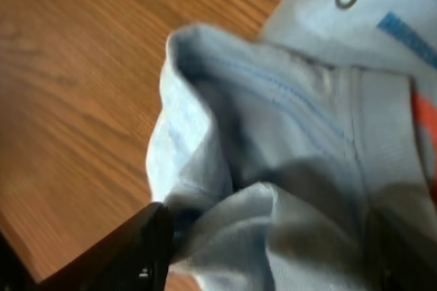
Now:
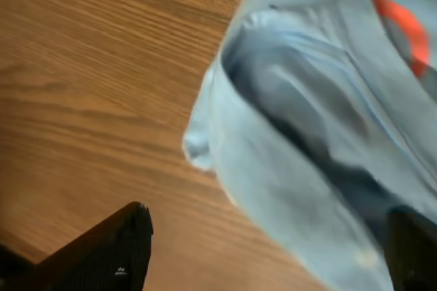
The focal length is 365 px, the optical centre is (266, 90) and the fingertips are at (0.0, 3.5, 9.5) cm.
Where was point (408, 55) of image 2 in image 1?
[431, 176]
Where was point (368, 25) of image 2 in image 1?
[393, 119]
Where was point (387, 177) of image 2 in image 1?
out of view
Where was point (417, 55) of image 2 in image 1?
out of view
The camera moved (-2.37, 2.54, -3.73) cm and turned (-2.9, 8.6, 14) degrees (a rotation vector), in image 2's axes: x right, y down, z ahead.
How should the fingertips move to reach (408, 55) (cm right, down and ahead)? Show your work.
In image 1: (431, 176)
Lens distortion: small
Without the rotation = (431, 176) rotated by (2.9, -8.6, -14) degrees = (381, 119)
Shift in y = 119 - 55 = 64 px
Pixels from centre = 119 - 90 = 29 px
Depth = (focal length × move down - pixels from centre × move ahead) / shift = (365 × 2.54 - 29 × (-3.73)) / 64 = (927.1 - (-108.17)) / 64 = 1035.27 / 64 = 16.2 cm
Right of the camera = (x - centre x) × depth / focal length = (408 - 266) × 16.2 / 365 = 6.3 cm
Down from the camera = (y - centre y) × depth / focal length = (55 - 90) × 16.2 / 365 = -1.6 cm
Offset = (right, down, depth) - fingertips = (6.3, -1.6, 16.2) - (0.0, 3.5, 9.5) = (6.3, -5.1, 6.7) cm
Between the fingers? no
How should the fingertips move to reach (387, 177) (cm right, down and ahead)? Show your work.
In image 1: out of view, so can't triangulate
Estimated depth ≈ 15.7 cm
Right of the camera = (x - centre x) × depth / focal length = (387 - 266) × 15.7 / 365 = 5.2 cm
Down from the camera = (y - centre y) × depth / focal length = (177 - 90) × 15.7 / 365 = 3.7 cm
Offset = (right, down, depth) - fingertips = (5.2, 3.7, 15.7) - (0.0, 3.5, 9.5) = (5.2, 0.2, 6.2) cm
Between the fingers? no
